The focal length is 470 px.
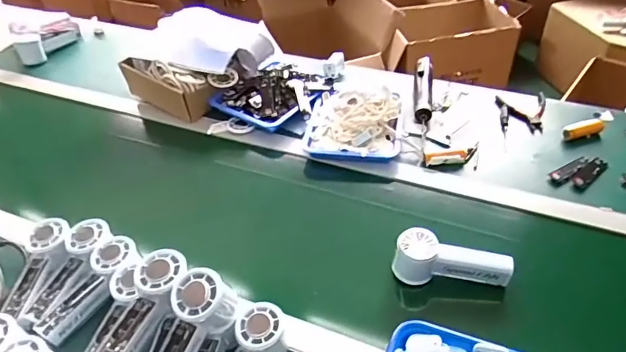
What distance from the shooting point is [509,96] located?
0.895 m

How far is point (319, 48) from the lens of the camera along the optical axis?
2692 mm

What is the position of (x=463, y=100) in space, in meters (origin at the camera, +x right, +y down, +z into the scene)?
(0.295, -0.148, 0.905)

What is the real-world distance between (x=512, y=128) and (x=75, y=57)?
3.434ft

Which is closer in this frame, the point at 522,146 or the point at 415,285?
the point at 415,285

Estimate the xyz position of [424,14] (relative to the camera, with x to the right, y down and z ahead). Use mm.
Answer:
(516, -737, 2152)

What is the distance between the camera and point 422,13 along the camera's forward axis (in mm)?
2165

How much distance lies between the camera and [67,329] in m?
0.606

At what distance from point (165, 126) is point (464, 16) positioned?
4.731 ft

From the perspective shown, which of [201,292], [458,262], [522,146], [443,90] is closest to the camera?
[201,292]

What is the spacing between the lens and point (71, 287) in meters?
0.638

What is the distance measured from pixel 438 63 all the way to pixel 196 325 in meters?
1.965

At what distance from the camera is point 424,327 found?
1.824 ft

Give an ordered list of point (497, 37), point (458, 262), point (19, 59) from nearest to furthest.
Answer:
point (458, 262) → point (19, 59) → point (497, 37)

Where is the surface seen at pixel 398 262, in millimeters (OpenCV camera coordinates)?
(117, 118, 623)

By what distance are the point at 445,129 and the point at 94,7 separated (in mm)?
2303

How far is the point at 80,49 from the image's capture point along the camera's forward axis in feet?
4.047

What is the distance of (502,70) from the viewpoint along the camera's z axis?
180.3 centimetres

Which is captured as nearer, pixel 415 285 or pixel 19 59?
pixel 415 285

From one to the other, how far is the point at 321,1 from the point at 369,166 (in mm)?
1550

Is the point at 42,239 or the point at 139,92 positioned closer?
the point at 42,239

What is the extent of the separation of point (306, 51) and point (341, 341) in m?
2.404

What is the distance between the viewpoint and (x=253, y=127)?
89.9cm
